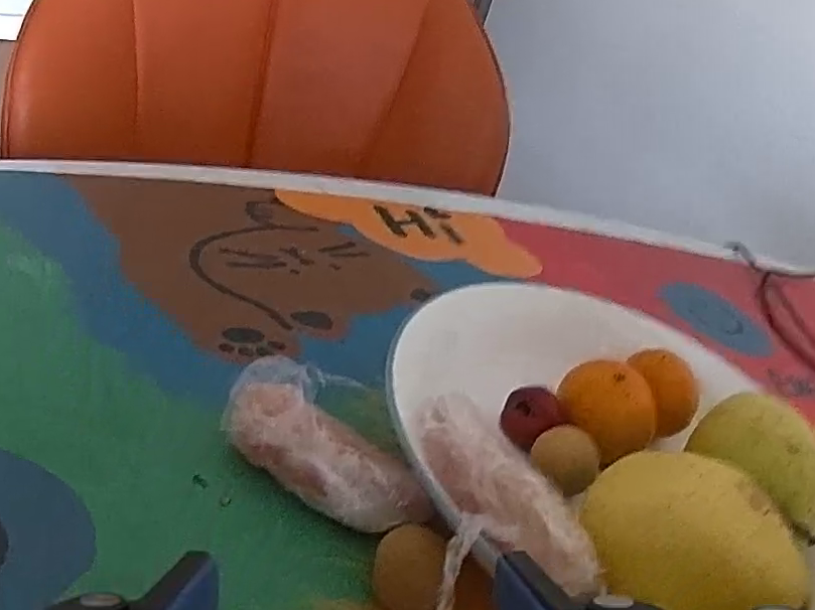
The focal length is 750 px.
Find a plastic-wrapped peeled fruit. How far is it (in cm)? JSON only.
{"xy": [315, 446], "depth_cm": 23.7}
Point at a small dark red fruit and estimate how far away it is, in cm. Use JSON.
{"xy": [532, 414], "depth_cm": 27.9}
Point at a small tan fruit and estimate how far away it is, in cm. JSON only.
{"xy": [564, 459], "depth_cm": 25.8}
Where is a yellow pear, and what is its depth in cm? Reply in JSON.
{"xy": [693, 540], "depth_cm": 19.1}
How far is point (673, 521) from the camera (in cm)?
19.7
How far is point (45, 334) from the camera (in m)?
0.280
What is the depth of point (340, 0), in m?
0.656
